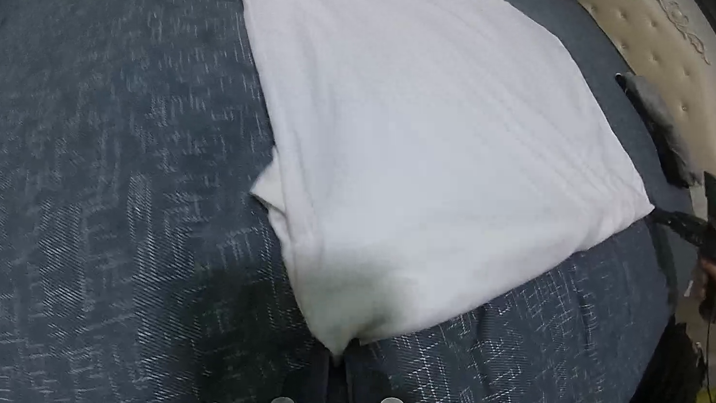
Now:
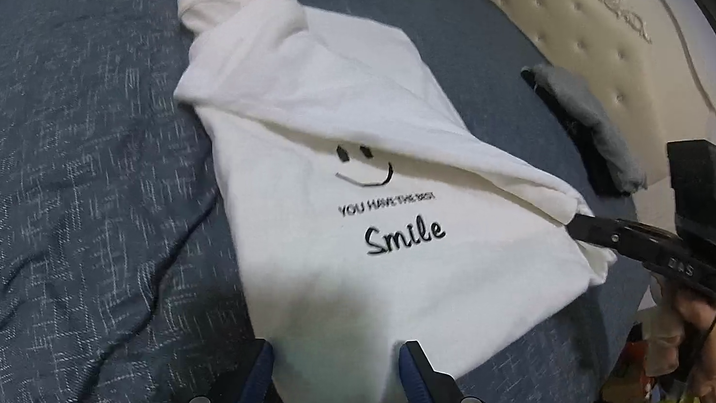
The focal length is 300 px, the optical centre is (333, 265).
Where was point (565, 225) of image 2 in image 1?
moved
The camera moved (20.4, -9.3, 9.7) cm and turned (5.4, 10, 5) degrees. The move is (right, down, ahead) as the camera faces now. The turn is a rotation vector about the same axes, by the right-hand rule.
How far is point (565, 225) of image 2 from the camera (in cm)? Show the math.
In image 1: it moved, so can't triangulate
Depth: about 17.4 cm
